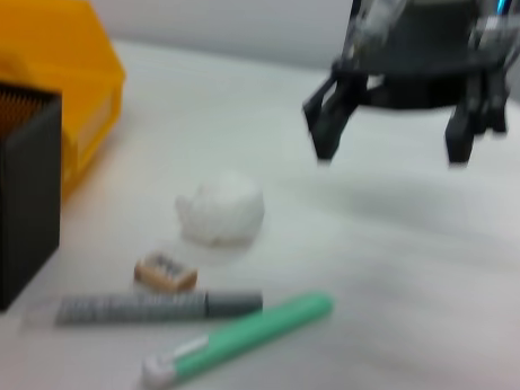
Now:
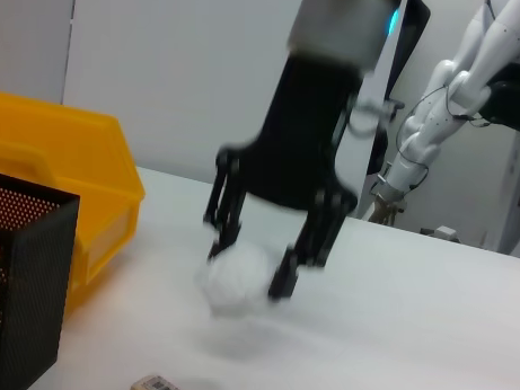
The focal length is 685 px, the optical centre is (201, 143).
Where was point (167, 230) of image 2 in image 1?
[152, 106]
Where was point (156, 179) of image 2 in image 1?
[134, 52]
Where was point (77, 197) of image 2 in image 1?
[59, 95]
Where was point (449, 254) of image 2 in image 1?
hidden
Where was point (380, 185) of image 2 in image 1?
[356, 30]
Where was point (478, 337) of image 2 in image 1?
[463, 180]
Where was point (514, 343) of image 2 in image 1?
[498, 182]
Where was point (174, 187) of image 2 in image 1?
[154, 60]
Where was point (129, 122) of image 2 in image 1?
out of view
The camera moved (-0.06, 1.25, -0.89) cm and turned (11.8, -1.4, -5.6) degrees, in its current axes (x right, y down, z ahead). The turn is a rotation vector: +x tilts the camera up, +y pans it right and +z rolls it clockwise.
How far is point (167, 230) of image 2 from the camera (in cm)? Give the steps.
In image 1: (152, 106)
Lens distortion: small
Corrected for the turn = (152, 106) rotated by (-11.8, 1.4, 5.6) degrees = (165, 244)
Shift in y = 244 − 230 = 14 px
Pixels from centre = 244 − 143 = 101 px
Depth = (focal length × move down − pixels from centre × move ahead) ÷ shift = (685 × 1.25 − 101 × (-0.89)) ÷ 14 = (856.25 − (-89.89)) ÷ 14 = 946.14 ÷ 14 = 67.6 cm
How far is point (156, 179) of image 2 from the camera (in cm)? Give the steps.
In image 1: (134, 52)
Lens distortion: small
Corrected for the turn = (134, 52) rotated by (-11.8, 1.4, 5.6) degrees = (154, 188)
Shift in y = 188 − 179 = 9 px, too small to triangulate
Estimated depth ≈ 83.4 cm
